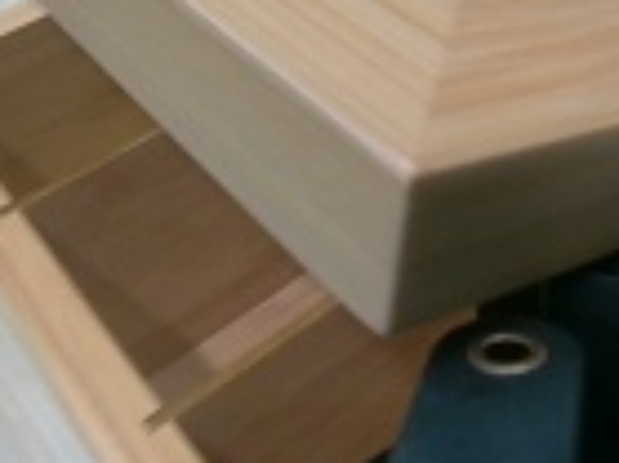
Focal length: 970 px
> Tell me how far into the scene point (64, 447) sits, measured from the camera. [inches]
About 10.7in from the camera.
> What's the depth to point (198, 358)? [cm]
The depth is 27.0cm.
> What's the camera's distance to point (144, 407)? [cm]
About 17.5cm.
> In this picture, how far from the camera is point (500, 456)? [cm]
Looks like 6.1cm.
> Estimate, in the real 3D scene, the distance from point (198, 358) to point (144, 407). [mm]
The distance is about 95mm.
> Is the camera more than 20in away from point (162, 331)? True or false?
False.
